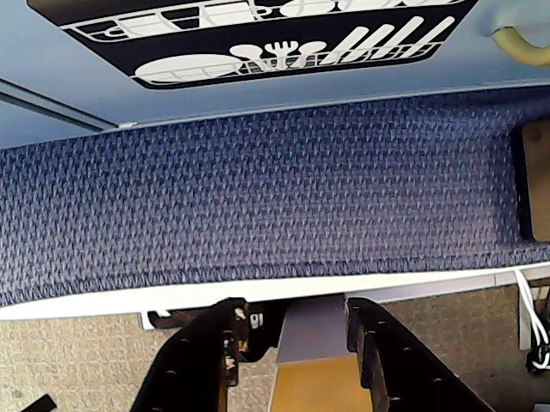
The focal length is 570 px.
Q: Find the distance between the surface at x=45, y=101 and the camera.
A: 32.1 cm
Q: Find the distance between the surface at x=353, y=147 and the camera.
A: 39.1 cm
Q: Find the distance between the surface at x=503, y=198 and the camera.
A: 39.5 cm
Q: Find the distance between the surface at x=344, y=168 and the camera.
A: 39.1 cm
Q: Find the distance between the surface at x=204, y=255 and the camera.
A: 39.6 cm
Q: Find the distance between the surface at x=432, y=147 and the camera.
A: 39.1 cm
